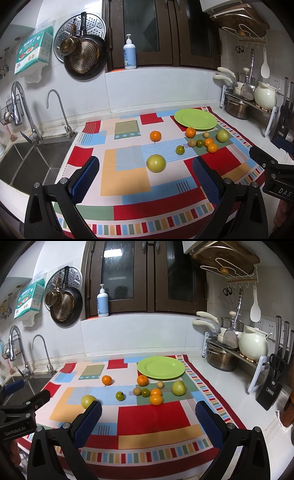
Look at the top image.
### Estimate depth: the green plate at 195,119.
0.526 m

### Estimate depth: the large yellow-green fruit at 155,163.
0.267 m

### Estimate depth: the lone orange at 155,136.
0.390 m

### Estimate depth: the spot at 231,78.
0.541 m

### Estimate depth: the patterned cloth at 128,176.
0.278 m

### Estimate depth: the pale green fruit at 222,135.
0.346 m

